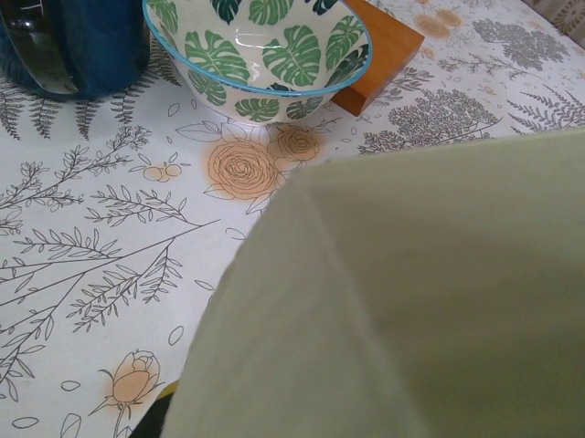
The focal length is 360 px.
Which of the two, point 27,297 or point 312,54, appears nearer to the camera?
point 27,297

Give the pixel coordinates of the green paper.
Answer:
(411, 301)

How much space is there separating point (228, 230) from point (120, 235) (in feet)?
0.16

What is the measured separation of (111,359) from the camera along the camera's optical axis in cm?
13.7

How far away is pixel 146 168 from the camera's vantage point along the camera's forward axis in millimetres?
187

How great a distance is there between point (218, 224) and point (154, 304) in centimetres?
4.9

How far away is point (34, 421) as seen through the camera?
122mm

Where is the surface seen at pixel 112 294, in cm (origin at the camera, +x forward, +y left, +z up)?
(15.0, 7.7, -3.2)

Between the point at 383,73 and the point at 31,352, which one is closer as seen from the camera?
the point at 31,352

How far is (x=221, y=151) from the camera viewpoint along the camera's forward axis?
0.673 ft

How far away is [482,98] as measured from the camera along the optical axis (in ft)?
1.02

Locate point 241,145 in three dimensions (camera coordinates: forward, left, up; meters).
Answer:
(0.211, 0.032, 0.044)

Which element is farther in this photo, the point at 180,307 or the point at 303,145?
the point at 303,145

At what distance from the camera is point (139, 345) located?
142 millimetres

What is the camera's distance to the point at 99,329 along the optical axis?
0.14 metres

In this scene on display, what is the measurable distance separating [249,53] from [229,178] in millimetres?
99

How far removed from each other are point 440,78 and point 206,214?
0.25 m

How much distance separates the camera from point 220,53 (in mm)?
230
